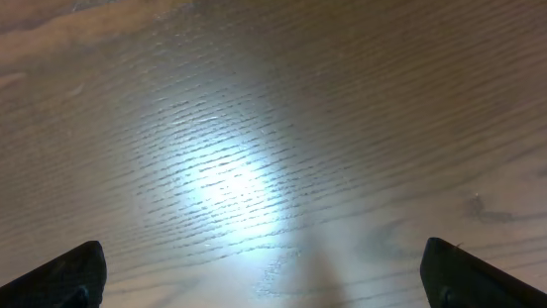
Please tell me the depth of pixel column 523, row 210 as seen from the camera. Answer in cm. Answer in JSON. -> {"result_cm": 24.2}
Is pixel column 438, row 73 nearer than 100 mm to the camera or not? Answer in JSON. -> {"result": false}
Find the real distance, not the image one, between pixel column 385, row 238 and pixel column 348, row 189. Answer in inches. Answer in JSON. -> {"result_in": 2.2}
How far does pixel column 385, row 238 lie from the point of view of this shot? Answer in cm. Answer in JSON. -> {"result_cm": 24.5}
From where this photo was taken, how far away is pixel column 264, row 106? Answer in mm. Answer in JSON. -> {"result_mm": 192}
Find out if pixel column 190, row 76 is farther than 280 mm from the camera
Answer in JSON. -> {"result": false}
